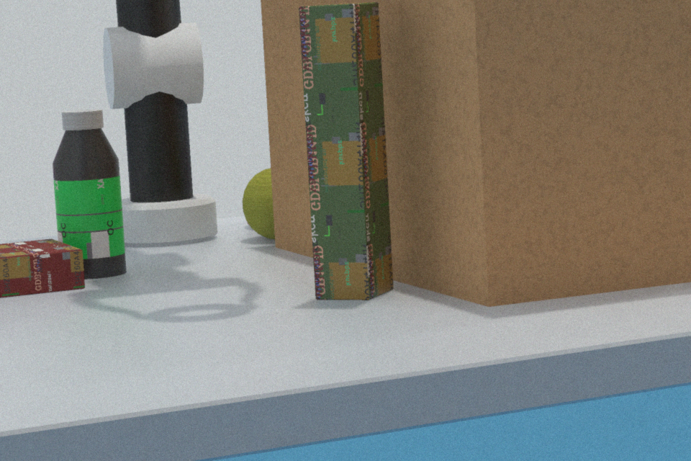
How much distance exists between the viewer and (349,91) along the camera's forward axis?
1.255 meters

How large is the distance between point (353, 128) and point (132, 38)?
0.403m

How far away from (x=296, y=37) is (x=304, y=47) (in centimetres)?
21.7

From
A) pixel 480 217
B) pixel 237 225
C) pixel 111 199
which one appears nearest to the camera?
pixel 480 217

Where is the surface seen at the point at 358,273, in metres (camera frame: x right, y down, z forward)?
(0.009, 0.028, 1.269)

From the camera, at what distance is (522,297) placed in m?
1.225

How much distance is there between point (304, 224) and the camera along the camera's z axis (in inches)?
59.07

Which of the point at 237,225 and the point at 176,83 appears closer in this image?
the point at 176,83

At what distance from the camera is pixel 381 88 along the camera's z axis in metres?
1.292

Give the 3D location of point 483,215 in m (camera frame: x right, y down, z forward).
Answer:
(0.085, -0.009, 1.211)

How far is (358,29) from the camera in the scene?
125.5cm

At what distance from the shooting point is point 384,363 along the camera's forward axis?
41.34 inches

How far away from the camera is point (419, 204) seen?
4.258 ft

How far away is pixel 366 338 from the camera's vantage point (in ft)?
3.708

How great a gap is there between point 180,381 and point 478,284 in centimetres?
26.2

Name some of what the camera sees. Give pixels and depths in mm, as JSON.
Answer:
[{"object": "bottle", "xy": [89, 194], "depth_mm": 1436}]

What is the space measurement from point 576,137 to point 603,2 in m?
0.086

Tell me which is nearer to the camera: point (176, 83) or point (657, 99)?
point (657, 99)
